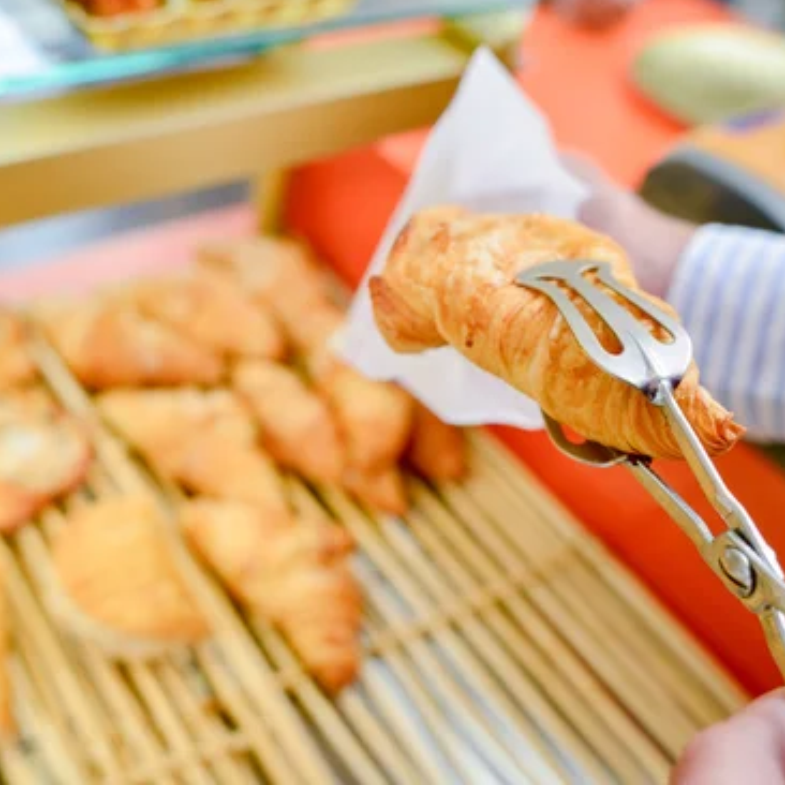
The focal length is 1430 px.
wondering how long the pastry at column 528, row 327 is Roughly 138 millimetres.
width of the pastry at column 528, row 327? Roughly 60 millimetres.
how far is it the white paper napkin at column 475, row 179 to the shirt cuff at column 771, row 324 Roughly 179 millimetres.
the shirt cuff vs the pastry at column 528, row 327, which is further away The shirt cuff.
